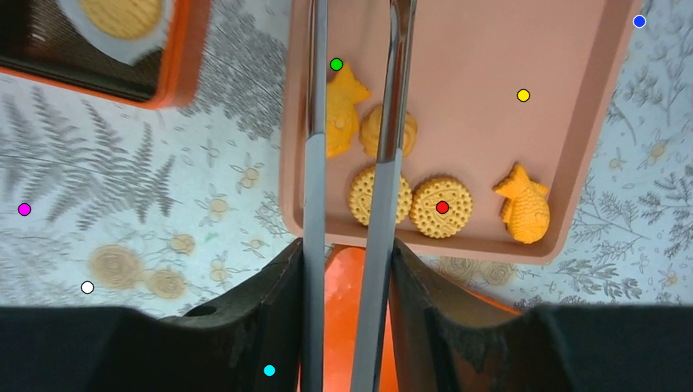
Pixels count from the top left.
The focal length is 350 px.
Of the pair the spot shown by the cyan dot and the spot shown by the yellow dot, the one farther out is the spot shown by the yellow dot.
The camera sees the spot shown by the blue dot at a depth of 28 cm.
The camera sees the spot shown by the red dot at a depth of 27 cm.
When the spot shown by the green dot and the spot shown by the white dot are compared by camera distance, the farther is the spot shown by the white dot.
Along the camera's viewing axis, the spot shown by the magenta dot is 26 cm out.
